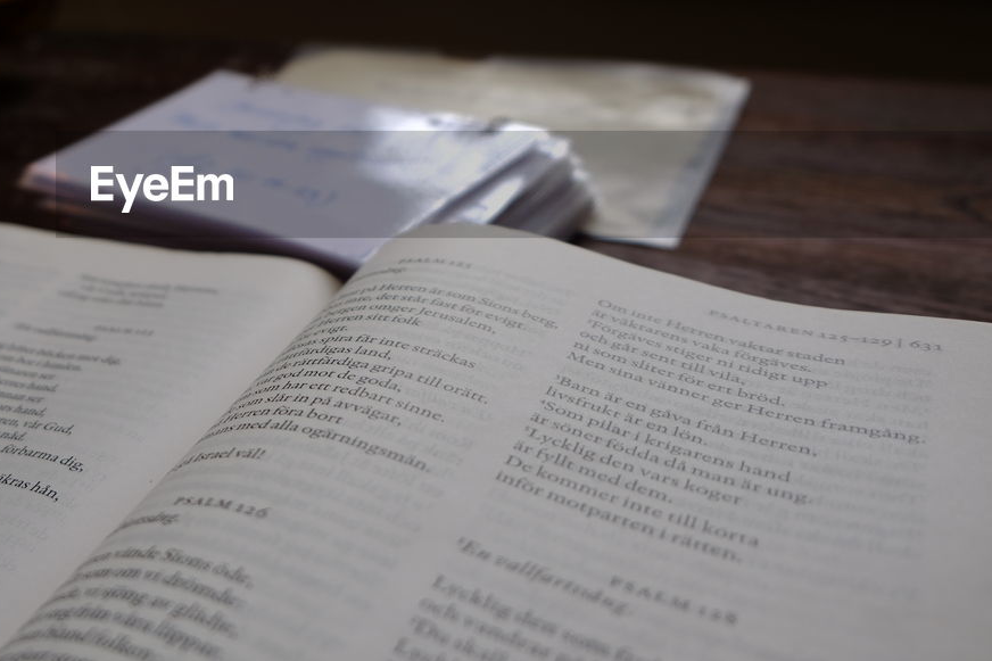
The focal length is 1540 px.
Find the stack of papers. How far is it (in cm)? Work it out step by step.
Position in the image: (310, 171)
Edges: (30, 166), (585, 180)
Apparent size = √((585 − 30)² + (180 − 166)²) = 555 px
Real size ≈ 14.5 cm
Depth = focal length × real size ÷ apparent size = 1540 × 14.5 ÷ 555 = 40.2 cm
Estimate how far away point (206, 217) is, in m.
0.384
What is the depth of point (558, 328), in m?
0.322
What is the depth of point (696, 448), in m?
0.296
